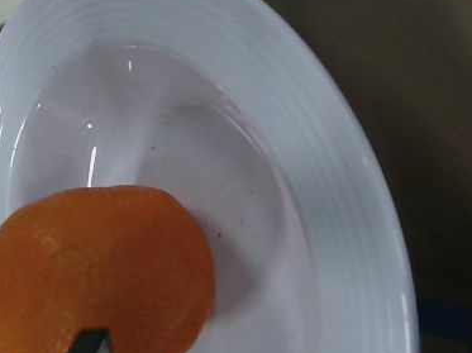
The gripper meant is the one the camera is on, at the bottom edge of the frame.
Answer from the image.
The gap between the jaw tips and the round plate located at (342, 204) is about 42 millimeters.
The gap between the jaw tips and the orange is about 56 millimeters.
